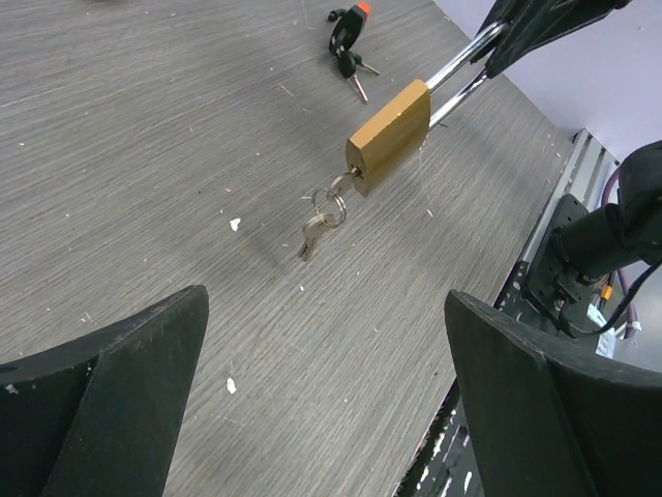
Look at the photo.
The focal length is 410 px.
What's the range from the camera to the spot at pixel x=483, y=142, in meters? Estimated at 0.476 m.
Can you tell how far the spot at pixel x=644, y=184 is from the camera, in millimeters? Maybe 339 mm.
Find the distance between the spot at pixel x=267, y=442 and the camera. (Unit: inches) Depth: 8.8 in.
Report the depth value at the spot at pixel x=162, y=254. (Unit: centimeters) Maybe 24.4 cm.
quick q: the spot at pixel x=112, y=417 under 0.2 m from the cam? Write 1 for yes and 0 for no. 1
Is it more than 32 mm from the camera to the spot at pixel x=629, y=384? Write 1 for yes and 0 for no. 1
